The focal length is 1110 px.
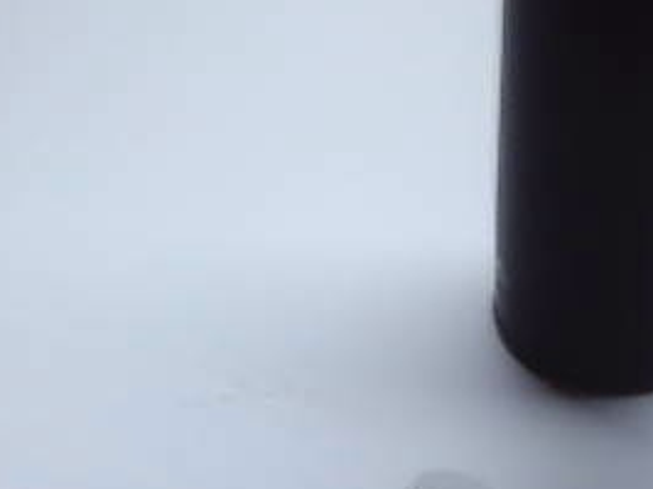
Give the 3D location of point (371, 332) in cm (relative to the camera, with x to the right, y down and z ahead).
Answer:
(1.3, 2.6, 32.9)

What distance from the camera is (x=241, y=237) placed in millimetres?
371

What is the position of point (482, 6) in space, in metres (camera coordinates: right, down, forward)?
(0.069, -0.105, 0.491)

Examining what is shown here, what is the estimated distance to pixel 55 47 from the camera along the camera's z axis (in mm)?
488

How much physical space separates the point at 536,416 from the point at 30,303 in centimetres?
16.0

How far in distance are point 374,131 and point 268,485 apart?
0.169 meters

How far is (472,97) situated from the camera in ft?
1.413

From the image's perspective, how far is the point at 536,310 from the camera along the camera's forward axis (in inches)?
11.75

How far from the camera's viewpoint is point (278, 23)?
0.491m

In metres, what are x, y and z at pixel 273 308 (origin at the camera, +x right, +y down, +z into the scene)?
(-0.016, 0.020, 0.341)

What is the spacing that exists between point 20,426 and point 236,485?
66 mm

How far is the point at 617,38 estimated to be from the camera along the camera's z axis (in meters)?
0.239

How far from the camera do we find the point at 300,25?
488 mm

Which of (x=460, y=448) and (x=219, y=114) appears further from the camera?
(x=219, y=114)

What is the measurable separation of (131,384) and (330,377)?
5.7cm

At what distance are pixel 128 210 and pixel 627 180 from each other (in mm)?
189

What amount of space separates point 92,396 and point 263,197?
0.103 m

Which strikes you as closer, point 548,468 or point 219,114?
point 548,468

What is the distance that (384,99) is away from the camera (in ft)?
1.428

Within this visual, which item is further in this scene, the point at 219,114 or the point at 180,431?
the point at 219,114

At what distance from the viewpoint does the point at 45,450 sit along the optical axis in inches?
11.87
